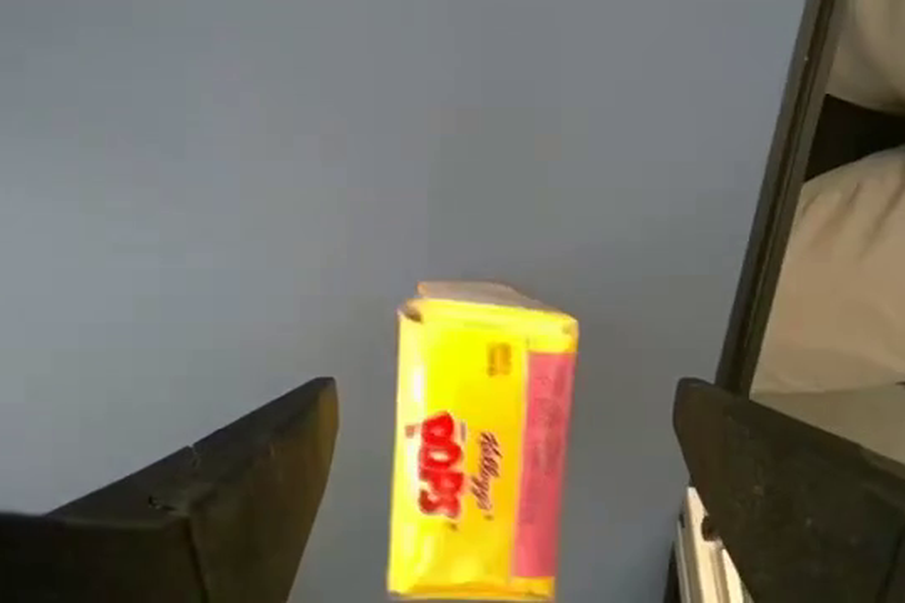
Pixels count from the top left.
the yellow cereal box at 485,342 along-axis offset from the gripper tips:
2.1 cm
